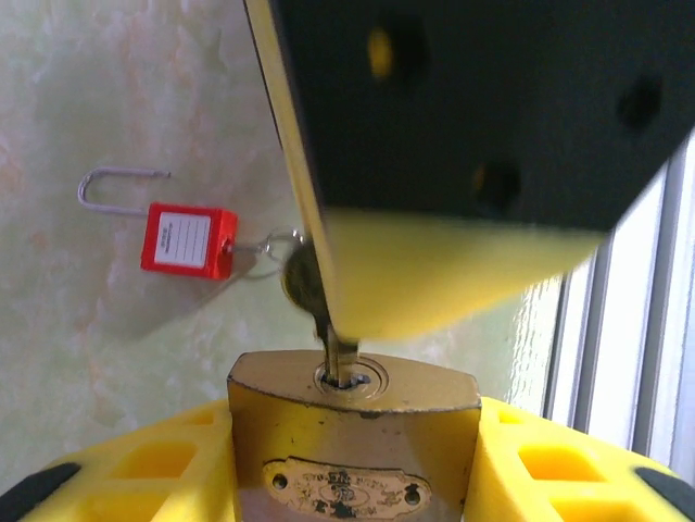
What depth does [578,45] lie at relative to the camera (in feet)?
0.126

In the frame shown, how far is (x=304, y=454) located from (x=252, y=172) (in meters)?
0.205

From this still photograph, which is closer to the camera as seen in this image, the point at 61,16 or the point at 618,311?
the point at 618,311

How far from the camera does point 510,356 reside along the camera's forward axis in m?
0.224

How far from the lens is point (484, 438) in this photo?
0.068 meters

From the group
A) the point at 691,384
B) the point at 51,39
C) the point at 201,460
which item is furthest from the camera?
the point at 51,39

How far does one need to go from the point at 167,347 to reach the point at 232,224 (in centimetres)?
8.2

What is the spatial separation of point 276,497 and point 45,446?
25.8 cm

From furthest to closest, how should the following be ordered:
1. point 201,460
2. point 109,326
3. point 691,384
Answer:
point 109,326
point 691,384
point 201,460

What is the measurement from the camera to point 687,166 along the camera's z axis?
8.70 inches

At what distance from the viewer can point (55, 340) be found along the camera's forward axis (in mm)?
260

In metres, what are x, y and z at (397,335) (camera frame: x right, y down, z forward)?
(0.009, 0.013, 0.075)

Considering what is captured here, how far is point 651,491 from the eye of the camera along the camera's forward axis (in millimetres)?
56

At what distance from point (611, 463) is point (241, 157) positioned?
0.236 metres

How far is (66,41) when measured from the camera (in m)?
0.276

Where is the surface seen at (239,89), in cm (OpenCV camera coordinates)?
(-6.5, -10.3, 25.7)

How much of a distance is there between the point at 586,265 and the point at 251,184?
191 millimetres

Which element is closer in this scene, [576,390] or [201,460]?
[201,460]

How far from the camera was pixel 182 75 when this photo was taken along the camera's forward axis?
26.3 cm

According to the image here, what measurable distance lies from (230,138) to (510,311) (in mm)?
188

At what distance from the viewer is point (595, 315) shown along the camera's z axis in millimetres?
221

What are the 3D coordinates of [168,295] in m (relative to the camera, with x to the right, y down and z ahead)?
(-0.106, 0.021, 0.253)

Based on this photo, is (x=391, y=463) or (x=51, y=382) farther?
(x=51, y=382)
